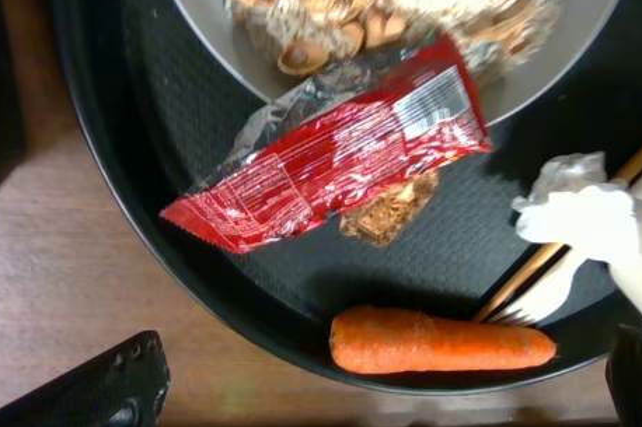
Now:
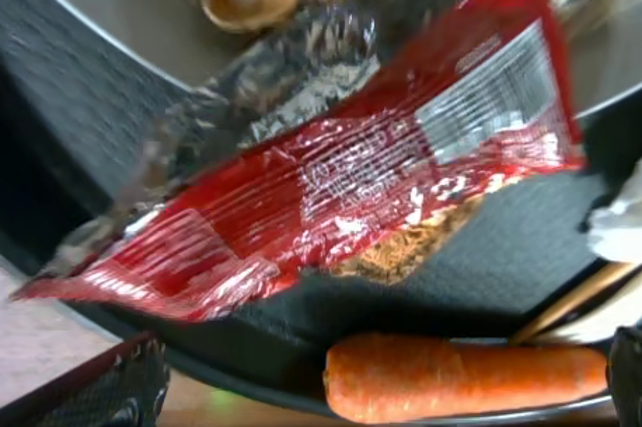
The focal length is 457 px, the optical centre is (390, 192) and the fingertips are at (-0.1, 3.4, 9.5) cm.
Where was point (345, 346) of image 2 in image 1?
[346, 313]
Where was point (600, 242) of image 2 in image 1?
[525, 228]
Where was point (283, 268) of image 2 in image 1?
[315, 211]
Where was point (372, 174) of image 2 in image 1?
[371, 139]
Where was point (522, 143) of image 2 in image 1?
[453, 130]
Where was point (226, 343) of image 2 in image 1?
[259, 308]
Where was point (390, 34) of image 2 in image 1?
[378, 71]
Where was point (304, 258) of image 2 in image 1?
[328, 204]
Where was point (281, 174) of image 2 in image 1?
[324, 134]
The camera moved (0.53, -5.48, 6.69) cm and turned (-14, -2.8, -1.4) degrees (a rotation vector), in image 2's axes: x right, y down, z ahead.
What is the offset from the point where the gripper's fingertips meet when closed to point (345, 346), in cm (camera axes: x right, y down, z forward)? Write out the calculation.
In image 1: (346, 313)
Lens distortion: small
With the camera's turn undone = (346, 313) rotated by (14, 2.8, 1.4) degrees = (368, 198)
Parallax in y = 198 − 346 = -148 px
Pixels from centre = 198 − 192 = 6 px
Depth = (focal length × move down − pixels from centre × move ahead) ÷ parallax = (457 × (-5.48) − 6 × 6.69) ÷ (-148) = (-2504.36 − 40.14) ÷ (-148) = -2544.5 ÷ (-148) = 17.2 cm
Right of the camera = (x − centre x) × depth ÷ focal length = (345 − 390) × 17.2 ÷ 457 = -1.7 cm
Down from the camera = (y − centre y) × depth ÷ focal length = (346 − 192) × 17.2 ÷ 457 = 5.8 cm
From the fingertips = (right, down, depth) − fingertips = (-1.7, 5.8, 17.2) − (-0.1, 3.4, 9.5) = (-1.6, 2.4, 7.7) cm
Would closing now pinch that exact spot? no
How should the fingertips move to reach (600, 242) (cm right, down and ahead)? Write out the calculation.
In image 1: (525, 228)
Lens distortion: small
With the camera's turn undone = (525, 228) rotated by (14, 2.8, 1.4) degrees = (552, 119)
Parallax in y = 119 − 242 = -123 px
Pixels from centre = 119 − 192 = -73 px
Depth = (focal length × move down − pixels from centre × move ahead) ÷ parallax = (457 × (-5.48) − (-73) × 6.69) ÷ (-123) = (-2504.36 − (-488.37)) ÷ (-123) = -2015.99 ÷ (-123) = 16.4 cm
Right of the camera = (x − centre x) × depth ÷ focal length = (600 − 390) × 16.4 ÷ 457 = 7.5 cm
Down from the camera = (y − centre y) × depth ÷ focal length = (242 − 192) × 16.4 ÷ 457 = 1.8 cm
From the fingertips = (right, down, depth) − fingertips = (7.5, 1.8, 16.4) − (-0.1, 3.4, 9.5) = (7.6, -1.6, 6.9) cm
Would closing now pinch that exact spot? no
